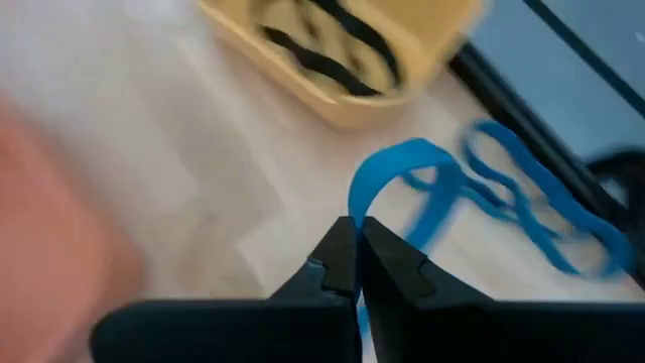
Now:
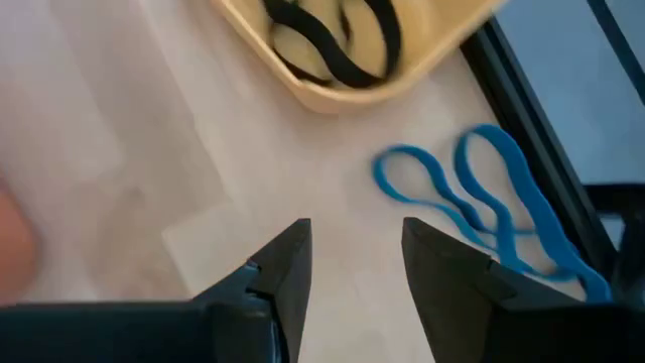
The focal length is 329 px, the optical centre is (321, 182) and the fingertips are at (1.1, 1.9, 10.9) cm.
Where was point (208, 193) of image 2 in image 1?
[266, 206]
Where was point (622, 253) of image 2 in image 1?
[630, 210]
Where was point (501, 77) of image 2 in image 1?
[488, 84]
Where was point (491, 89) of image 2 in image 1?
[483, 95]
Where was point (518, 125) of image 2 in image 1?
[512, 120]
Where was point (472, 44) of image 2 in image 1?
[459, 64]
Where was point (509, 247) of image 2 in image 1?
[529, 217]
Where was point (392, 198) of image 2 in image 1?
[414, 188]
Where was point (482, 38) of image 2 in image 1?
[466, 59]
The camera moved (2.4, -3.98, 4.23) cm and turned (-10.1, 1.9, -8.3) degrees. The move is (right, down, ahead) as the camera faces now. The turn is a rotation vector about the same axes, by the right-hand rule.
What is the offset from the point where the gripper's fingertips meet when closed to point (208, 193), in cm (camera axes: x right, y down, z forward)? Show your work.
In image 1: (266, 206)
Lens distortion: small
Corrected for the turn = (266, 206) rotated by (10.1, -1.9, 8.3) degrees = (256, 139)
Parallax in y = 139 - 193 = -54 px
Pixels from centre = 139 - 182 = -43 px
Depth = (focal length * move down - pixels from centre * move ahead) / parallax = (329 * (-3.98) - (-43) * 4.23) / (-54) = (-1309.42 - (-181.89)) / (-54) = -1127.53 / (-54) = 20.9 cm
Right of the camera = (x - centre x) * depth / focal length = (208 - 321) * 20.9 / 329 = -7.2 cm
Down from the camera = (y - centre y) * depth / focal length = (193 - 182) * 20.9 / 329 = 0.7 cm
Offset = (right, down, depth) - fingertips = (-7.2, 0.7, 20.9) - (1.1, 1.9, 10.9) = (-8.3, -1.2, 10.0) cm
Between the fingers? no
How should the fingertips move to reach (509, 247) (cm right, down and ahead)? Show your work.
In image 1: (529, 217)
Lens distortion: small
Corrected for the turn = (529, 217) rotated by (10.1, -1.9, 8.3) degrees = (509, 187)
Parallax in y = 187 - 247 = -60 px
Pixels from centre = 187 - 182 = 5 px
Depth = (focal length * move down - pixels from centre * move ahead) / parallax = (329 * (-3.98) - 5 * 4.23) / (-60) = (-1309.42 - 21.15) / (-60) = -1330.57 / (-60) = 22.2 cm
Right of the camera ≈ 12.8 cm
Down from the camera ≈ 4.5 cm
Offset = (right, down, depth) - fingertips = (12.8, 4.5, 22.2) - (1.1, 1.9, 10.9) = (11.7, 2.6, 11.3) cm
Between the fingers? no
